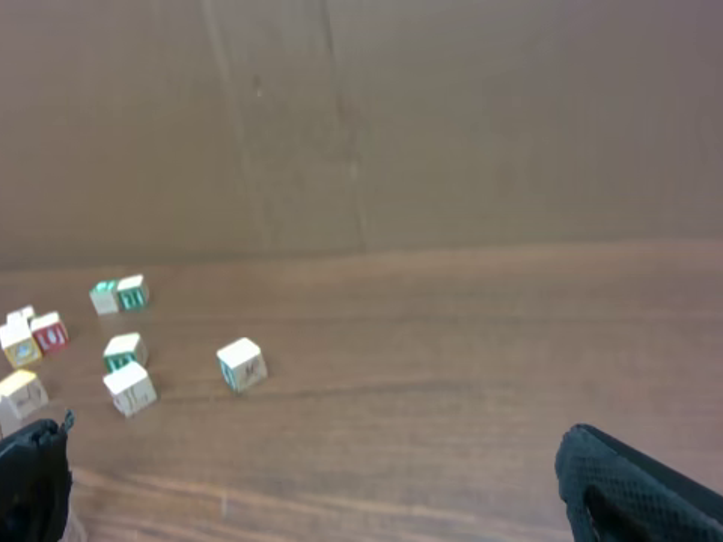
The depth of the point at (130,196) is 27.8 inches.
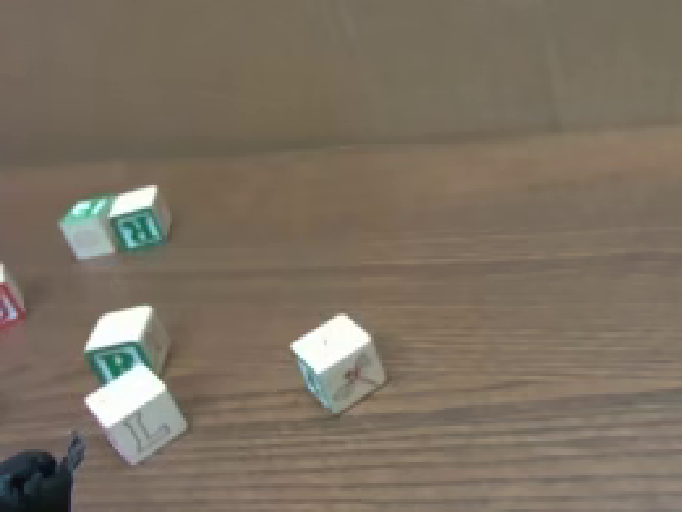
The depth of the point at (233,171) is 27.5 inches.
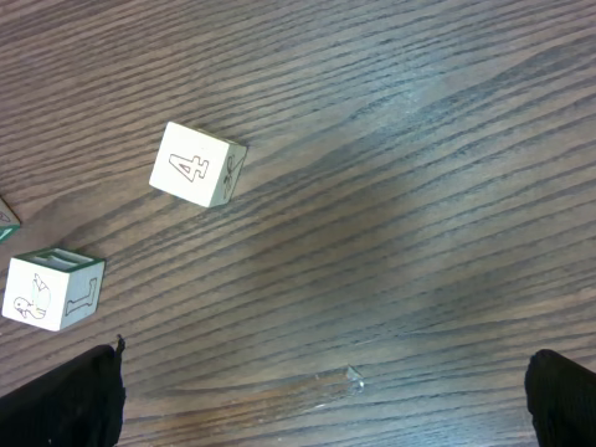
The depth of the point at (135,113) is 8.5 inches.
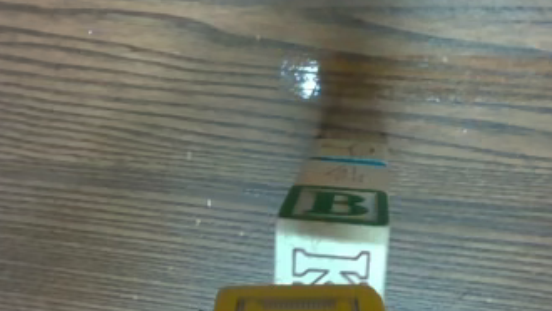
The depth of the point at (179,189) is 9.6 inches.
